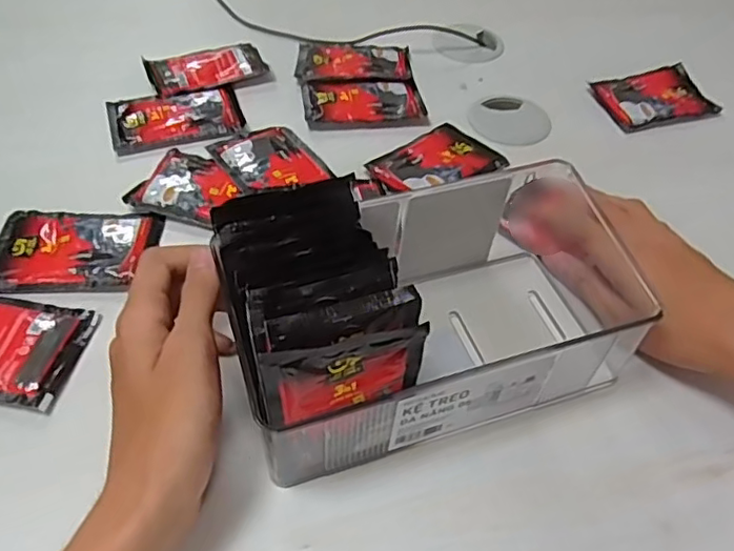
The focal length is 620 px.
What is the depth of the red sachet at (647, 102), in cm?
53.4
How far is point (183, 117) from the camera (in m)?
0.483
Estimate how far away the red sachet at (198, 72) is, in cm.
52.7
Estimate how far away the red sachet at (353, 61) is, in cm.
54.9
